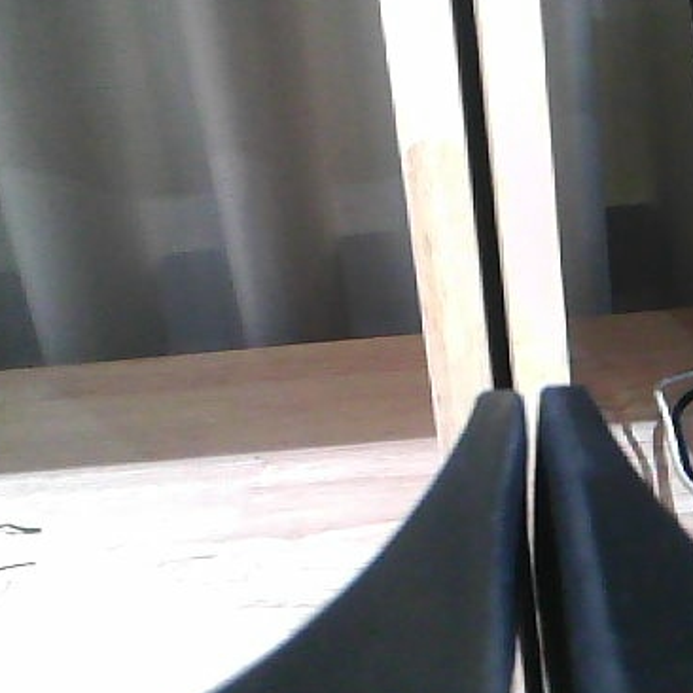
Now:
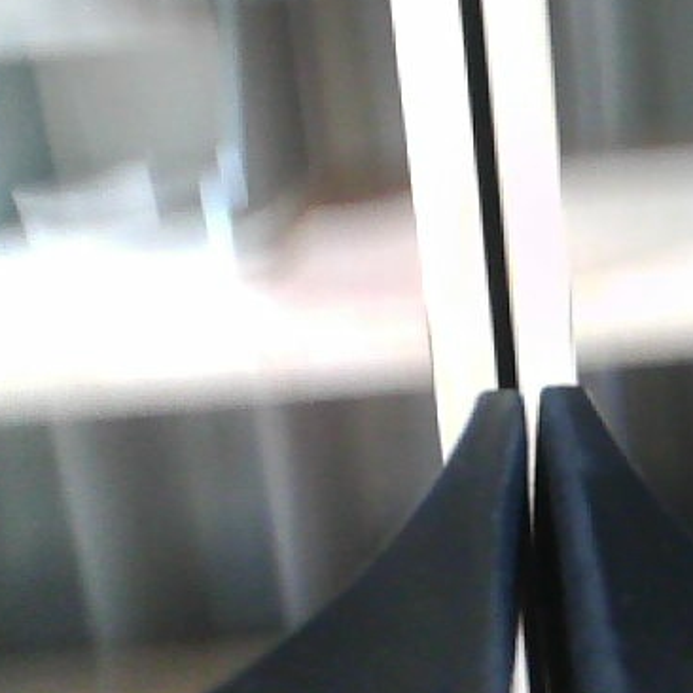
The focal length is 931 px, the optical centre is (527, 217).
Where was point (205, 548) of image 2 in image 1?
[156, 261]
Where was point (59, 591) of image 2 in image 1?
[2, 305]
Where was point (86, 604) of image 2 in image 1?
[31, 318]
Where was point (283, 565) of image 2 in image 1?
[238, 277]
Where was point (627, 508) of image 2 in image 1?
on the gripper
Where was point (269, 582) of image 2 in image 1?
[224, 297]
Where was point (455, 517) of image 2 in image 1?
on the gripper
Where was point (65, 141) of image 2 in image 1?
out of view
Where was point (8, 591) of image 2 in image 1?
out of view
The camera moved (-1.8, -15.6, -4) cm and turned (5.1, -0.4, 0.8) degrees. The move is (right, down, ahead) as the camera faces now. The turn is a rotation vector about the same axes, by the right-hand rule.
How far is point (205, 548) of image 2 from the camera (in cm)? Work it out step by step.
In image 1: (156, 261)
Lens distortion: small
Corrected for the turn = (156, 261) rotated by (-5.1, 0.4, -0.8) degrees = (162, 350)
Shift in y = 350 - 548 = -198 px
Pixels from centre = 350 - 217 = 133 px
Depth = (focal length · move down - pixels from centre · move ahead) / shift = (931 · (-15.6) - 133 · (-4)) / (-198) = (-14523.6 - (-532)) / (-198) = -13991.6 / (-198) = 70.7 cm
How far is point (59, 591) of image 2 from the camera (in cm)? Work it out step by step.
In image 1: (2, 305)
Lens distortion: small
Corrected for the turn = (2, 305) rotated by (-5.1, 0.4, -0.8) degrees = (6, 396)
Shift in y = 396 - 591 = -195 px
Pixels from centre = 396 - 217 = 179 px
Depth = (focal length · move down - pixels from centre · move ahead) / shift = (931 · (-15.6) - 179 · (-4)) / (-195) = (-14523.6 - (-716)) / (-195) = -13807.6 / (-195) = 70.8 cm
